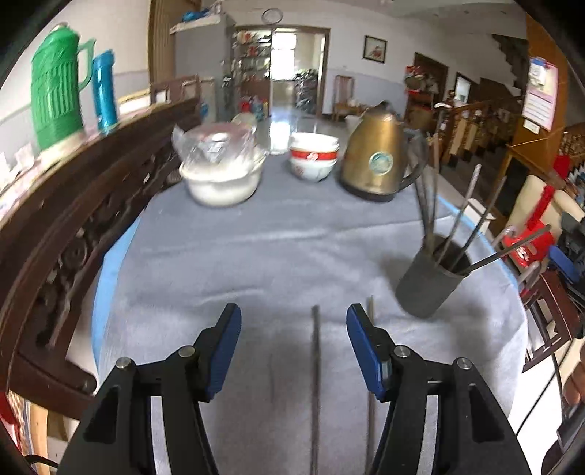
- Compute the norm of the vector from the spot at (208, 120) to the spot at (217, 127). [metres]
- 1.995 m
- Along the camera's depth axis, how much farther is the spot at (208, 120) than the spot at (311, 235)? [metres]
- 1.507 m
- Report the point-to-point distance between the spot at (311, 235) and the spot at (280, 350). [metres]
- 0.212 m
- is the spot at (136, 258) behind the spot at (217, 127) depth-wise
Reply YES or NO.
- NO
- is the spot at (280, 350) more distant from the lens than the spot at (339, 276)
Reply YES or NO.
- NO
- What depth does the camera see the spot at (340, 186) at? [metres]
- 0.540 m
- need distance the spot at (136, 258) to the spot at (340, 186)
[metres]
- 0.480 m
